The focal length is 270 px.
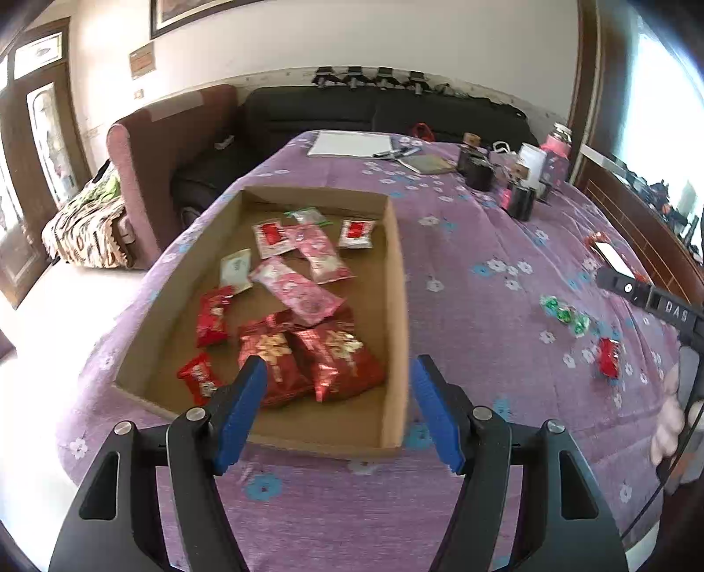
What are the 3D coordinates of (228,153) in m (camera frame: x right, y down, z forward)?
(-0.619, -0.753, 1.284)

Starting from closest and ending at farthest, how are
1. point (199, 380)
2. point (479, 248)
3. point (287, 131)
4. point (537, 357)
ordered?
point (199, 380) < point (537, 357) < point (479, 248) < point (287, 131)

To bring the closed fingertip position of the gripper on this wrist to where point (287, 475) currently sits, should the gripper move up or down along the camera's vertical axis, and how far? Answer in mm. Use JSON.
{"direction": "down", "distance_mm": 86}

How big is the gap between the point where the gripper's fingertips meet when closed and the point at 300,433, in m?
0.077

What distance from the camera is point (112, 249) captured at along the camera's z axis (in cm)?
117.3

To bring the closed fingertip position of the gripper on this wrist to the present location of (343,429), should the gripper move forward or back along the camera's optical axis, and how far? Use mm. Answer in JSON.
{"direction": "forward", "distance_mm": 37}

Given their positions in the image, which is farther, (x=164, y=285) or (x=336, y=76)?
(x=336, y=76)

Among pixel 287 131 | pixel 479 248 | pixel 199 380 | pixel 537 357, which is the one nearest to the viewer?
pixel 199 380

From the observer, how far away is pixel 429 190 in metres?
0.430

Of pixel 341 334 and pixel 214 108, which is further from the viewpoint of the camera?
pixel 214 108

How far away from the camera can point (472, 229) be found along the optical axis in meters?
0.345

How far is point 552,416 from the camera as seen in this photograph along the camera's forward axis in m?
0.161

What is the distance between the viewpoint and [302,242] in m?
0.277

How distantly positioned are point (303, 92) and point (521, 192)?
1.457 metres

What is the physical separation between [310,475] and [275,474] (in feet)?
0.075

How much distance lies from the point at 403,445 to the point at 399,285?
127 mm

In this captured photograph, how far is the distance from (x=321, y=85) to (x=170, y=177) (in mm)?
996

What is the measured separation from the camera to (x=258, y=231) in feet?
1.006

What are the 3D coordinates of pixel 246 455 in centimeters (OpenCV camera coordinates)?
(-6.2, 11.1, 14.9)

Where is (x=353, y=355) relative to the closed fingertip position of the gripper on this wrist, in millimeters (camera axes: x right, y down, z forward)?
(10, 12, 57)

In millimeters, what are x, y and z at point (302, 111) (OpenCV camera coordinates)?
(-216, -1019, 1316)

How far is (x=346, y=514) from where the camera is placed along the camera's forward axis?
0.124 metres

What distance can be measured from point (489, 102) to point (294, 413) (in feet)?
6.091

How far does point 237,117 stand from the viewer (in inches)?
55.09

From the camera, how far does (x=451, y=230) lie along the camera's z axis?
1.121ft

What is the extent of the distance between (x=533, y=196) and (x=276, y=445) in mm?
485

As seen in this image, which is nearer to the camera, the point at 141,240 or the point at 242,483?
the point at 242,483
